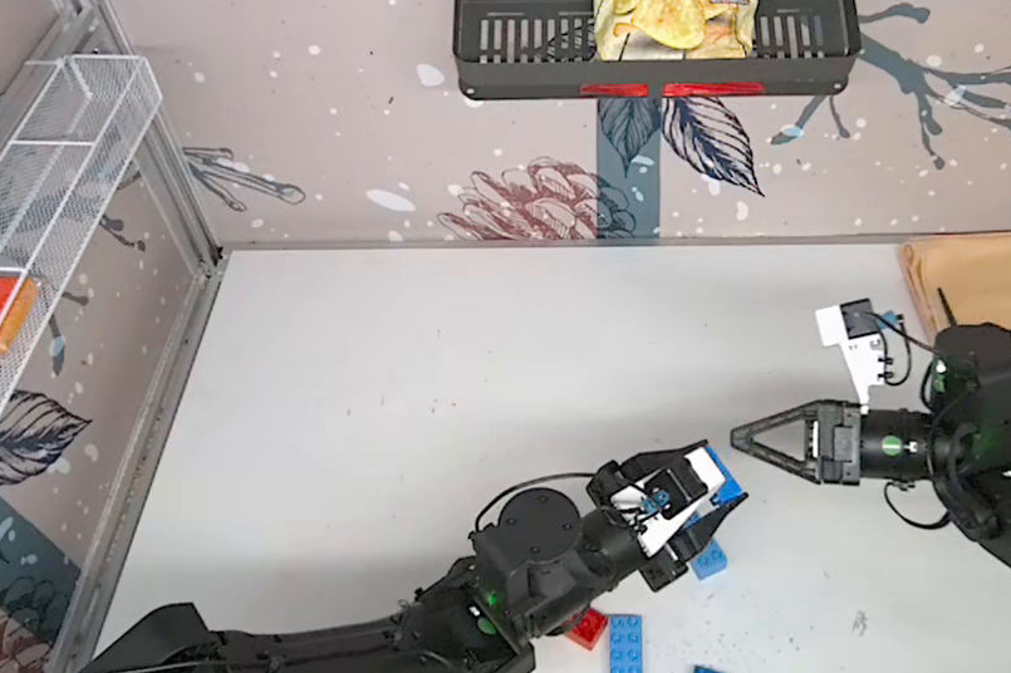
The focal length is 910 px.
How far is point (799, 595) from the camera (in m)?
0.92
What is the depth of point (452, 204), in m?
1.24
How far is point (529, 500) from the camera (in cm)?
62.9
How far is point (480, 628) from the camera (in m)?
0.64
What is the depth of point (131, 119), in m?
0.94
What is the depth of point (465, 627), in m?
0.65
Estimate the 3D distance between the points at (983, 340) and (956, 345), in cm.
2.2
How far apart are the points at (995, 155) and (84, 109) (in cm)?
108.1
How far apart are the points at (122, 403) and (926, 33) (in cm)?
105.9
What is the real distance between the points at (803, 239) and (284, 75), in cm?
70.4
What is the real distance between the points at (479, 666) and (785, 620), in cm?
39.9
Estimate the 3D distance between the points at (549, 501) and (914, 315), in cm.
70.5
